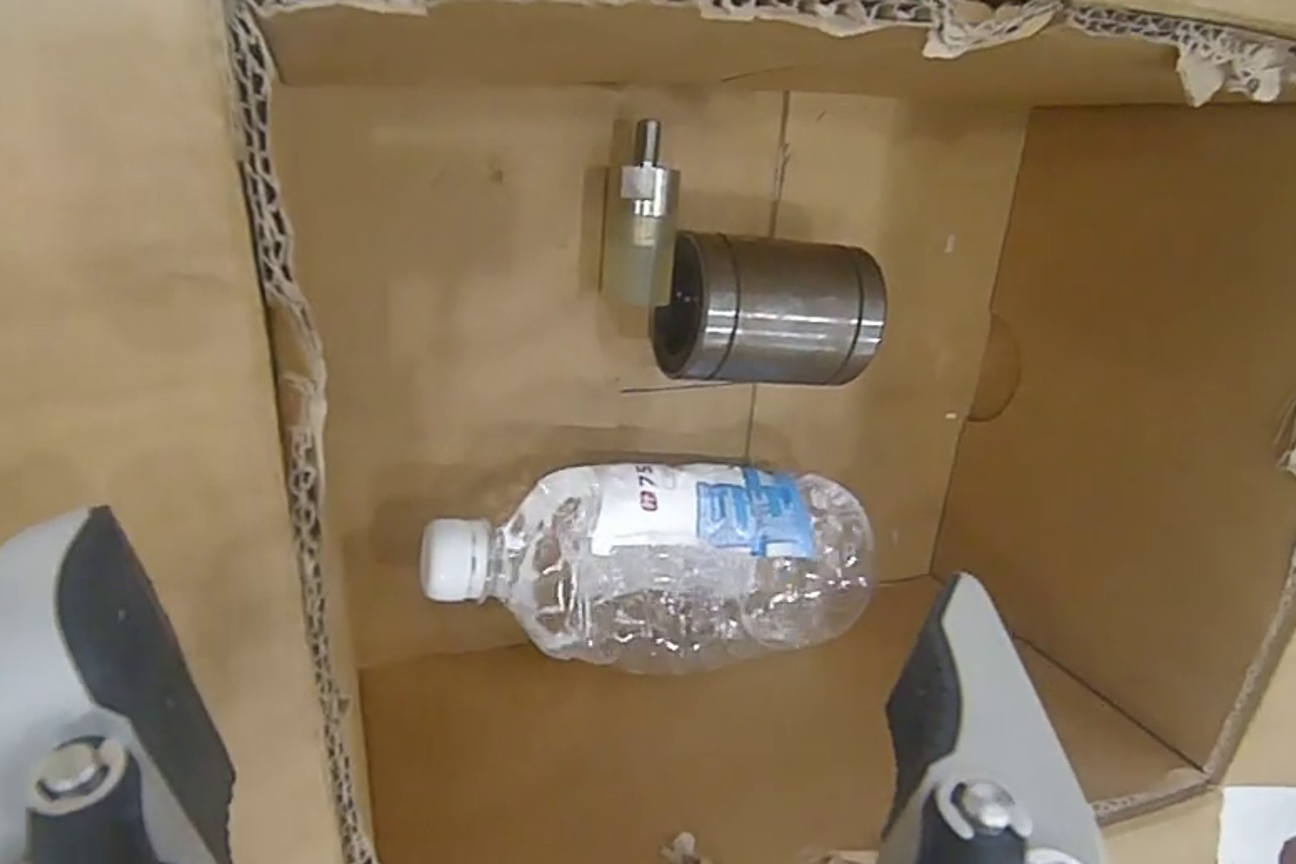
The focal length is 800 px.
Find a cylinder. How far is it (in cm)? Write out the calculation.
Pixel: (756, 309)
Endpoints: (667, 303), (885, 320)
Span in the image = sqrt((885 - 667)^2 + (320 - 303)^2) = 219 px
Actual span ≈ 7.7 cm
Distance = focal length * actual span / span in the image = 800 * 7.7 / 219 = 28.1 cm
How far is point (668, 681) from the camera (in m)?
0.328
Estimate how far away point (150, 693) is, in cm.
9.7
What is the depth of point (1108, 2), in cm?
14.0
